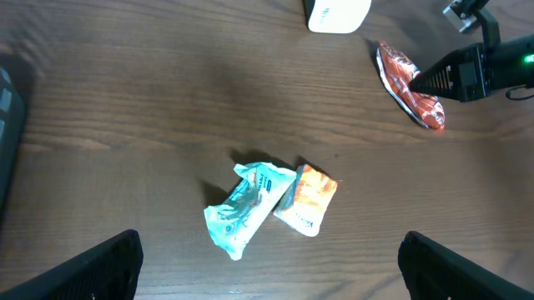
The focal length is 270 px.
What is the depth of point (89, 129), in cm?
32.1
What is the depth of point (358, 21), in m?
0.42
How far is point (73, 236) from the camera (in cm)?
29.0
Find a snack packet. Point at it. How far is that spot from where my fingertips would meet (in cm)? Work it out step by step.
Where the fingertips would meet: at (267, 246), depth ≈ 9.5 cm
Snack packet: at (234, 217), depth ≈ 29.6 cm
Ahead = object depth − fingertip depth = 29.6 − 9.5 = 20.1 cm
Right of the fingertips ≈ -3.7 cm
Down from the fingertips ≈ 4.0 cm
Straight-line distance = √(ahead² + right² + down²) = √(20.1² + (-3.7)² + 4.0²) = 20.8 cm
